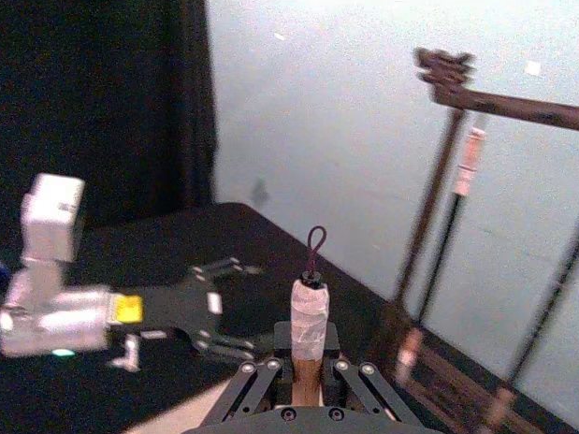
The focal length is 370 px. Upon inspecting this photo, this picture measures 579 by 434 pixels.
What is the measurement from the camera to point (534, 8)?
353mm

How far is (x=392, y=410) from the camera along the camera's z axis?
0.371 ft

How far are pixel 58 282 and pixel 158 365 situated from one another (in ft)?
0.752

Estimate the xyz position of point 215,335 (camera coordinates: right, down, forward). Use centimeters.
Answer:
(-6.6, 10.6, 33.0)

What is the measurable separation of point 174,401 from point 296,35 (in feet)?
1.857

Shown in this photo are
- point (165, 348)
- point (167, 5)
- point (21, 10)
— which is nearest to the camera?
point (165, 348)

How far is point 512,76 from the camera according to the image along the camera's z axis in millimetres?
381

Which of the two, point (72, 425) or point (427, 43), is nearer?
point (72, 425)

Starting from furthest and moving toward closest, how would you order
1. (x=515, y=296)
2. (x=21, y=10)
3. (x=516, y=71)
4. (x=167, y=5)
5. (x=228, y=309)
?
(x=167, y=5) → (x=21, y=10) → (x=228, y=309) → (x=515, y=296) → (x=516, y=71)

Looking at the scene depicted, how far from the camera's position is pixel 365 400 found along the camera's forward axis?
0.114m

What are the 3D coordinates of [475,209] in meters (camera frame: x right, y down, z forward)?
(0.226, -0.009, 0.446)

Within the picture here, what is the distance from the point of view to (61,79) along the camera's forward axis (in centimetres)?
68.0

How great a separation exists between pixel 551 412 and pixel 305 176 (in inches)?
18.99

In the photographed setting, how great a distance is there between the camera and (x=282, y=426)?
0.093 m

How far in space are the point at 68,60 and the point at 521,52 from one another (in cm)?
72.8

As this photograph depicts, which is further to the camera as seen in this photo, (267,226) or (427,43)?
(267,226)

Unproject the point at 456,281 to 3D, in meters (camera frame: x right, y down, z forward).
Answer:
(0.222, 0.085, 0.489)

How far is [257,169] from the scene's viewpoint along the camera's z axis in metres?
0.805

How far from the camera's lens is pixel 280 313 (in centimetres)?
54.1

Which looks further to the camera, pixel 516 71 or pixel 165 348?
pixel 165 348

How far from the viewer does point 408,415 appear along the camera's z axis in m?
0.110

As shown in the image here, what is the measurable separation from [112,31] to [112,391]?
25.69 inches

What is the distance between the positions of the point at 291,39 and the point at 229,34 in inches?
7.96
